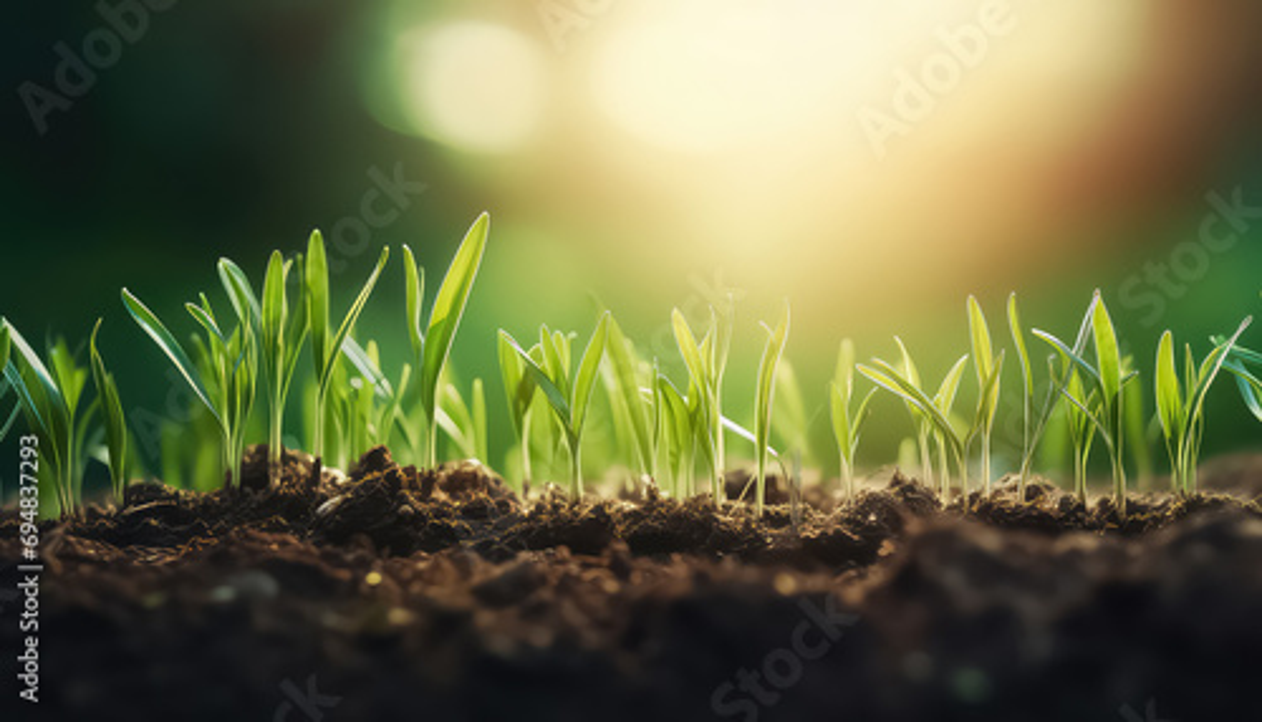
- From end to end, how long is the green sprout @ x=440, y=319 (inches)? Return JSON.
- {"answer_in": 2.5}
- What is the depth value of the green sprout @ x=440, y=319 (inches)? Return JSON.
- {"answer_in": 11.2}
